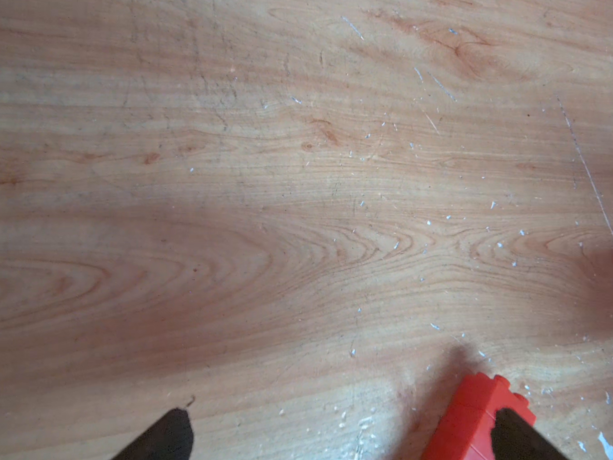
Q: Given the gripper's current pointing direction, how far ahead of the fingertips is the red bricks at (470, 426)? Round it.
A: 5 cm
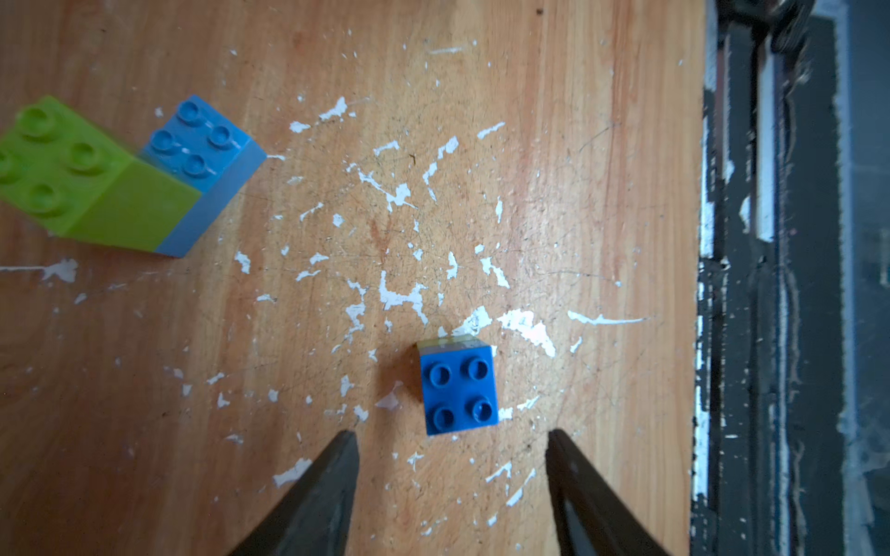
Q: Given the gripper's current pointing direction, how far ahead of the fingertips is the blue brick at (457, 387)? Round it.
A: 3 cm
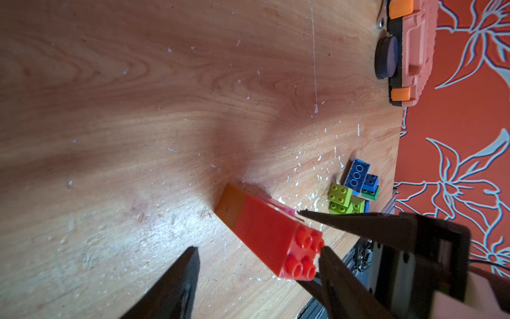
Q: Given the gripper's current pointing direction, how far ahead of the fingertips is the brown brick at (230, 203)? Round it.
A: 7 cm
